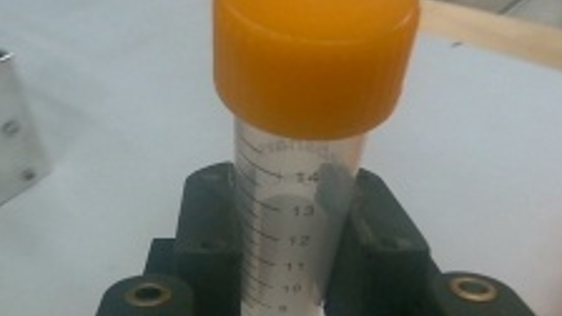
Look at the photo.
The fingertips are 0.11 m off the table.
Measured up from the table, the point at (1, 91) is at 0.06 m.
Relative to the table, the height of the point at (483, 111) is 0.00 m.
